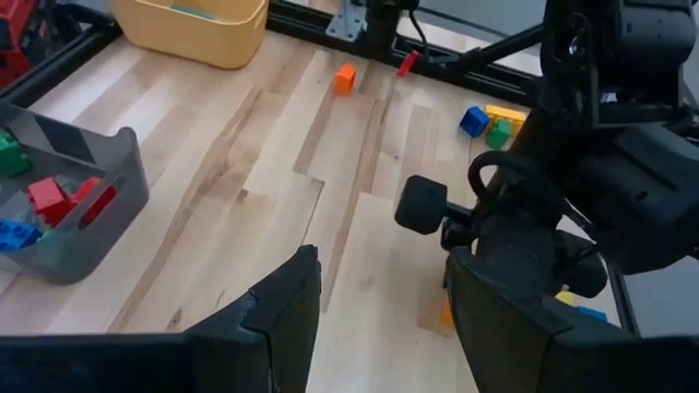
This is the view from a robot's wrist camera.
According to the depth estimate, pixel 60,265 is 28.6 cm from the camera.
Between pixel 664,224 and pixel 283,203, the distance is 32.6 cm.
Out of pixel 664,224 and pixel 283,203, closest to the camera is pixel 664,224.
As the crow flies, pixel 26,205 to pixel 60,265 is 11.0 cm.
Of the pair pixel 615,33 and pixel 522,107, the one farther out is pixel 522,107.
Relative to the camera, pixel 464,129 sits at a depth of 53.3 cm.
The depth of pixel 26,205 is 34.3 cm.
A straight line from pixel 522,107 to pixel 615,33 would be 43.0 cm long.
